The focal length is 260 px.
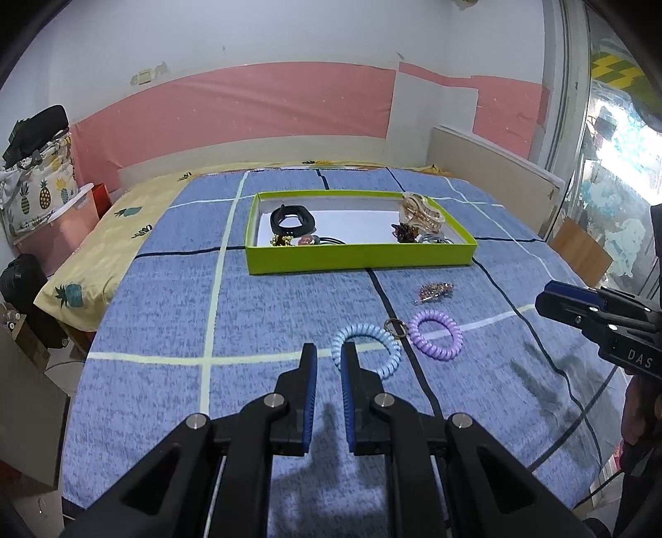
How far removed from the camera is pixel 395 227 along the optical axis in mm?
318

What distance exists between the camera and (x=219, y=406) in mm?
150

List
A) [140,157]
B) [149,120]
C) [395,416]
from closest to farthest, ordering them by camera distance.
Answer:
1. [395,416]
2. [149,120]
3. [140,157]

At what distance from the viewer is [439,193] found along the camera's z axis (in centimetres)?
49.7

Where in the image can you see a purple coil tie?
(435, 333)

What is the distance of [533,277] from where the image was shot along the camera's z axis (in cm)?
29.3

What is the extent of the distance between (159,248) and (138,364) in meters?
0.18

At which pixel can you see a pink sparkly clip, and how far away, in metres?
(435,290), 0.249 metres

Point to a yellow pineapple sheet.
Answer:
(104, 248)

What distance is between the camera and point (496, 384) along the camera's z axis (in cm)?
16.9

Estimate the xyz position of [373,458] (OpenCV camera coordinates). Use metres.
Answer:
(0.029, 0.109, 0.131)

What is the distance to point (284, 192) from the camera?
0.35m

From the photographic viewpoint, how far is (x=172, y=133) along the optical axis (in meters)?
1.08

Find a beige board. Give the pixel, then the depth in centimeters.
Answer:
(497, 166), 87.5 centimeters

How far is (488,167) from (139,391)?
1.36 meters

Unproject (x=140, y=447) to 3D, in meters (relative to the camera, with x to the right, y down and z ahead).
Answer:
(-0.128, 0.112, 0.111)

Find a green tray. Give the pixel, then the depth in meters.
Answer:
(360, 261), 0.264 meters

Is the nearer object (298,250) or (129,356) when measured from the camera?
(129,356)

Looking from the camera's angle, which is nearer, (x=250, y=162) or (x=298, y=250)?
(x=298, y=250)

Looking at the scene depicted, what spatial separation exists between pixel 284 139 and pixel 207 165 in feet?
1.56

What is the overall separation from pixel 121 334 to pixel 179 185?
1.26 metres

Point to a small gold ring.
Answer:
[395, 324]

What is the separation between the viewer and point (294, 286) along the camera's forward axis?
0.25m
